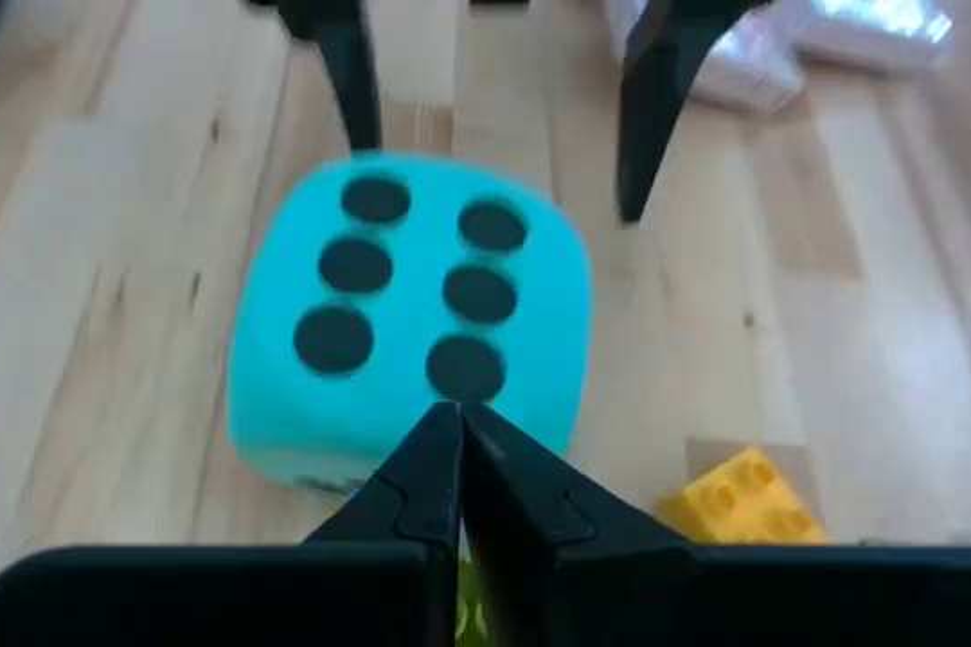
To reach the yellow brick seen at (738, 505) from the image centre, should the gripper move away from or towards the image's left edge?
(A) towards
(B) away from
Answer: (B) away from
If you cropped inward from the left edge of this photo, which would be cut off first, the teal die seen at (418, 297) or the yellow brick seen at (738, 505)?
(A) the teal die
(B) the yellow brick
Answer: (A) the teal die
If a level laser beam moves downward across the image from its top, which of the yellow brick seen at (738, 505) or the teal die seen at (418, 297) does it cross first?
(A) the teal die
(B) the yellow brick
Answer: (A) the teal die
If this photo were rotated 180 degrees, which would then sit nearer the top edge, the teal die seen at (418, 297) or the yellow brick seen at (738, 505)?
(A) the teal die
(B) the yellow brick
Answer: (B) the yellow brick
